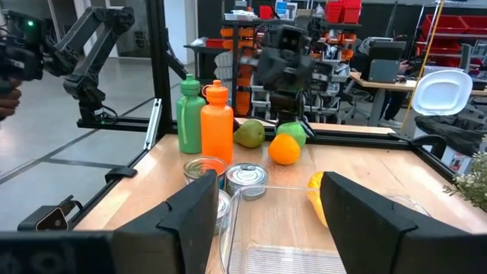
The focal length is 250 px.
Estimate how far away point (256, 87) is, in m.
2.34
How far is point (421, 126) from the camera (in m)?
1.81
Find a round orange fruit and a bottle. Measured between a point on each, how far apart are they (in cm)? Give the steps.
Round orange fruit: pixel (284, 149), depth ~ 56.9 cm
Bottle: pixel (217, 113), depth ~ 52.6 cm
Gap in the image plane ~ 17.1 cm
Depth gap = 56.9 - 52.6 = 4.3 cm
Straight-line distance = sqrt(gap in the image plane**2 + depth gap**2) = sqrt(17.1**2 + 4.3**2) = 17.6 cm
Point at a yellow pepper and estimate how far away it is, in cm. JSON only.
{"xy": [312, 197], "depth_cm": 44.0}
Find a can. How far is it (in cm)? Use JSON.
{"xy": [247, 174], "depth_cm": 48.9}
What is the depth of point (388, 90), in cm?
227.7
